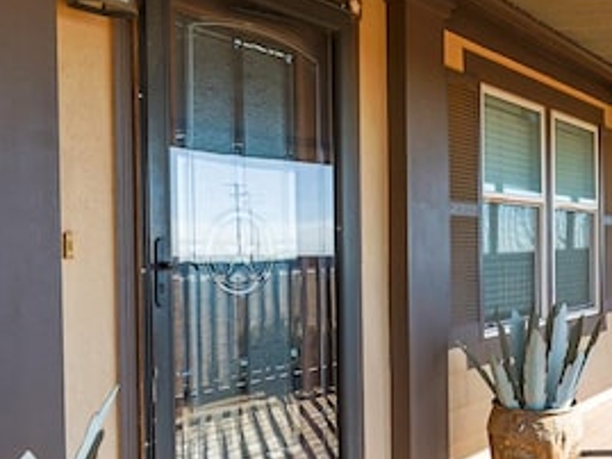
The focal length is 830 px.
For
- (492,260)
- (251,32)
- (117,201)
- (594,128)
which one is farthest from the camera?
(594,128)

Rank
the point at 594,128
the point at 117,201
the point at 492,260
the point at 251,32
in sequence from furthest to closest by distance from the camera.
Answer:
the point at 594,128
the point at 492,260
the point at 251,32
the point at 117,201

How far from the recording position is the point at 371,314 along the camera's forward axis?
356 centimetres

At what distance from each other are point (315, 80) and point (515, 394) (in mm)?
1631

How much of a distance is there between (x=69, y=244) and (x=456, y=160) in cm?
227

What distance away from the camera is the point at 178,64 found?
2765 mm

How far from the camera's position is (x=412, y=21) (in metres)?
3.70

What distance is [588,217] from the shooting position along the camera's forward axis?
5.61m

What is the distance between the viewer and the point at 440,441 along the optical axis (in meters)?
3.78

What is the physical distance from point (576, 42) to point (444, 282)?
189cm

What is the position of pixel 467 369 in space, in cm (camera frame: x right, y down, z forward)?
(83, 72, 418)

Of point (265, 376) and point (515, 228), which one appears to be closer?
point (265, 376)

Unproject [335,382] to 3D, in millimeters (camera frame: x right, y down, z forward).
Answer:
(126, 620, 3358)

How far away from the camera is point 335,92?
3364 millimetres

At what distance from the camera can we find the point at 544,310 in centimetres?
496

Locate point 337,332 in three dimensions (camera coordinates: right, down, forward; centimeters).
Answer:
(14, 42, 335)

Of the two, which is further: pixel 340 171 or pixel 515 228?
pixel 515 228

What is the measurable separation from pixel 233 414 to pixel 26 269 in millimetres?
1005

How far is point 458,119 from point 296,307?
1562mm

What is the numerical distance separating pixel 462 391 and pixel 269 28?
6.86 ft

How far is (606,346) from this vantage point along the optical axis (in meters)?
5.81

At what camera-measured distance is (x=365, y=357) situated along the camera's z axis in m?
3.50

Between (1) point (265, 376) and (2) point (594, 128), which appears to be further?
(2) point (594, 128)
